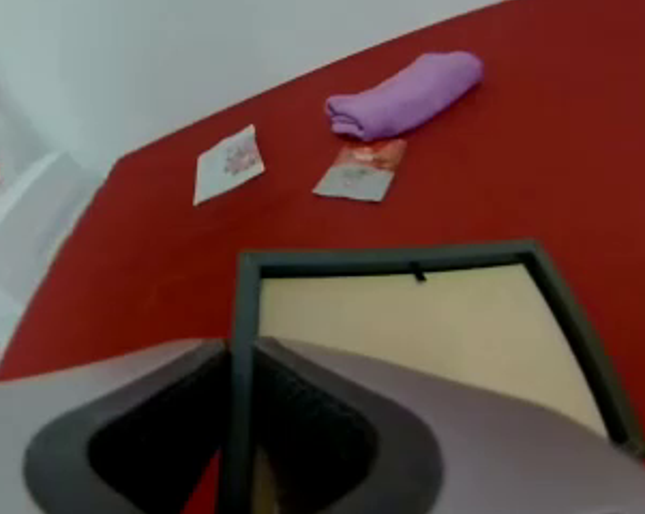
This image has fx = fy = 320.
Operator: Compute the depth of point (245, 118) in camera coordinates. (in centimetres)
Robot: about 41.9 cm
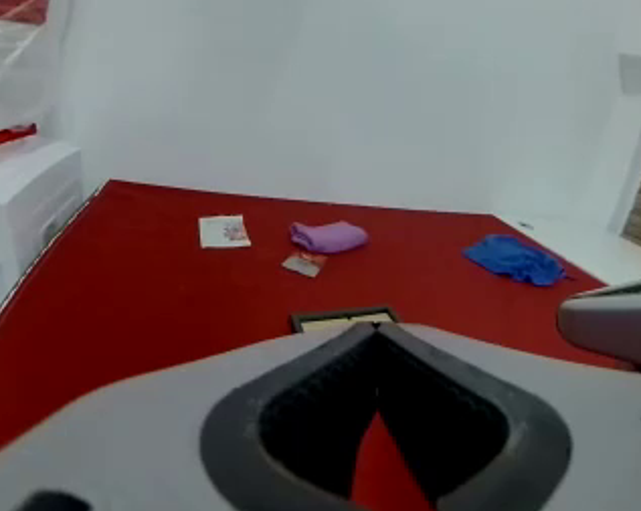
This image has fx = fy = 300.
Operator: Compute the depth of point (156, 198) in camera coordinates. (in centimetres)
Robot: about 62.3 cm
